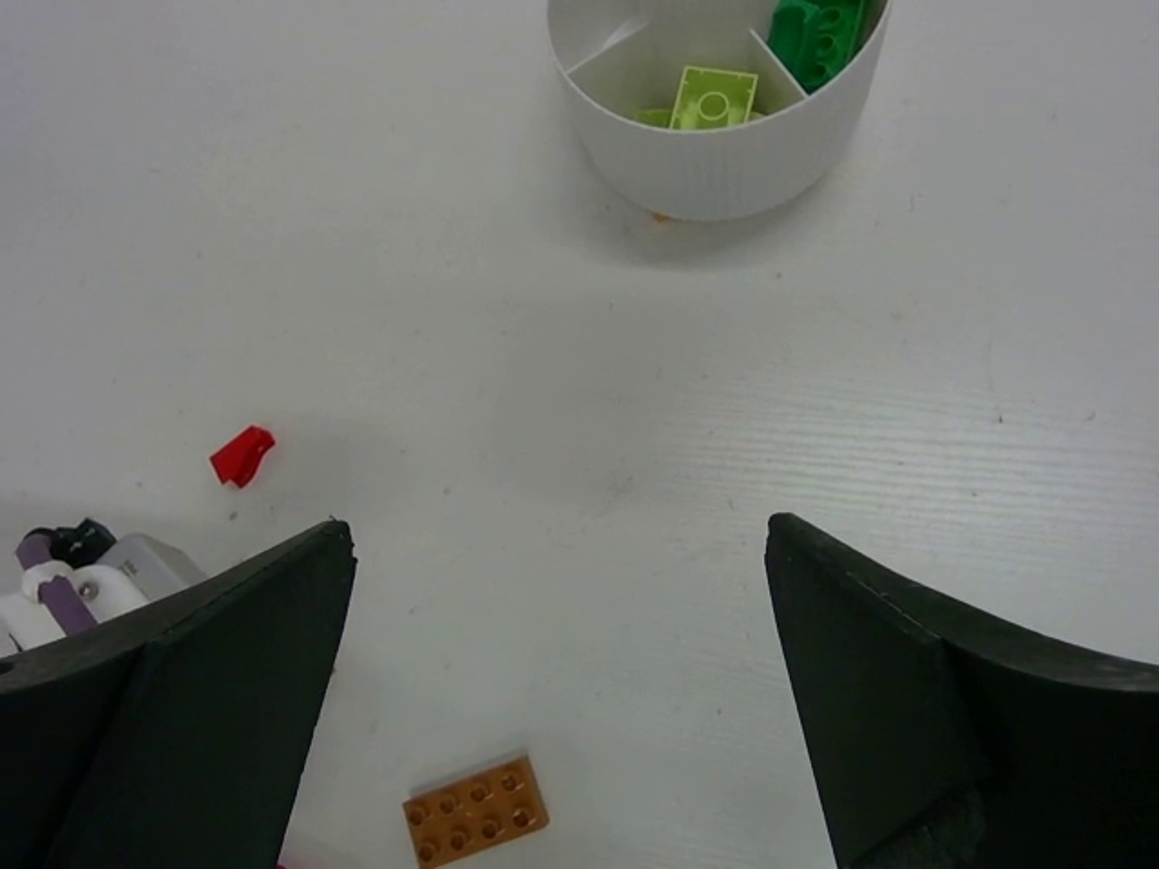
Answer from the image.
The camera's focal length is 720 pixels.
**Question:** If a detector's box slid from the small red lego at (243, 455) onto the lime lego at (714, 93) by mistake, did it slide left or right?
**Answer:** Right

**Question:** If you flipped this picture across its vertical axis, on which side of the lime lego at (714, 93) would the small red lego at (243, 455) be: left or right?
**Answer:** Right

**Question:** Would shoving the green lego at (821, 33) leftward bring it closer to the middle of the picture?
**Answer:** Yes

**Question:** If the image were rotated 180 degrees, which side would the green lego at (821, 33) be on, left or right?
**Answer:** Left

